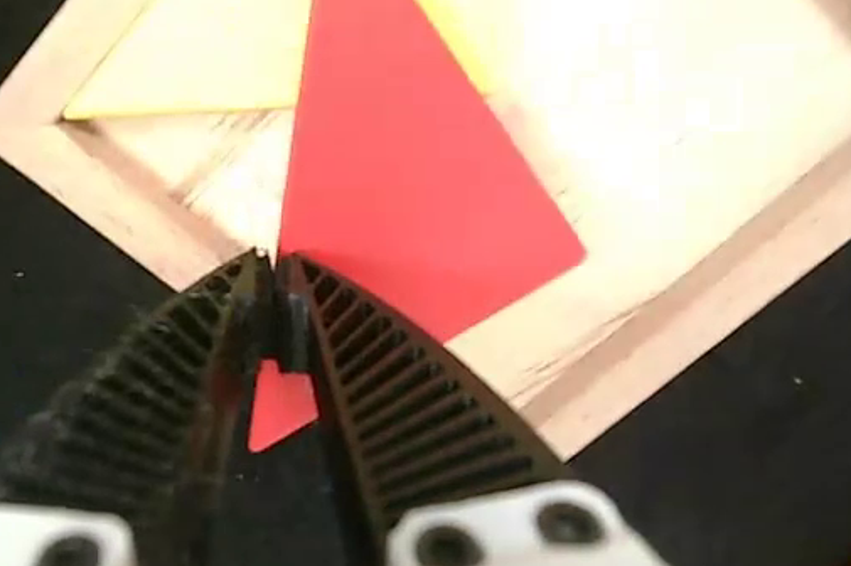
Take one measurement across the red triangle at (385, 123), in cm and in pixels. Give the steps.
True size ~ 3.5 cm
Edges: (287, 192), (460, 72)
Size in pixels = sqrt((460 - 287)**2 + (192 - 72)**2) = 211 px
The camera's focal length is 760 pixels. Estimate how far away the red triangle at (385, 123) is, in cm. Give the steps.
Distance = focal length * true size / size in pixels = 760 * 3.5 / 211 = 12.6 cm
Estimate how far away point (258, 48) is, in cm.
12.5
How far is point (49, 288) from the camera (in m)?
0.140
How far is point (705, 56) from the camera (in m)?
0.127
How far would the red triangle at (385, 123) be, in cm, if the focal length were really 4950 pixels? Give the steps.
Distance = focal length * true size / size in pixels = 4950 * 3.5 / 211 = 82.1 cm
